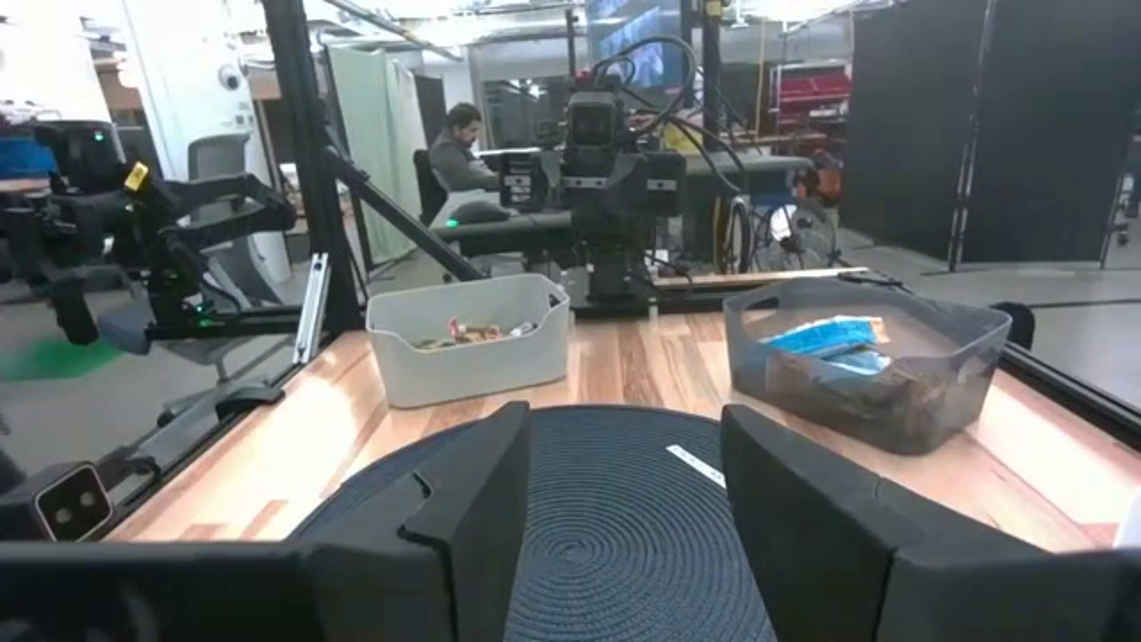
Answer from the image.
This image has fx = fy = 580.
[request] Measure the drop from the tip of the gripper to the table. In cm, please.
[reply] 19.9 cm
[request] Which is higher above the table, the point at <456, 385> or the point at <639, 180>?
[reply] the point at <639, 180>
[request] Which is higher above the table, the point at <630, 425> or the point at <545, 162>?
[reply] the point at <545, 162>
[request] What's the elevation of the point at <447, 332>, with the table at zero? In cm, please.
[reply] 2.8 cm
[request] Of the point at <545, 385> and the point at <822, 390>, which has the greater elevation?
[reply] the point at <822, 390>
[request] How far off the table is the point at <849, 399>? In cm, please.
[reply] 3.2 cm
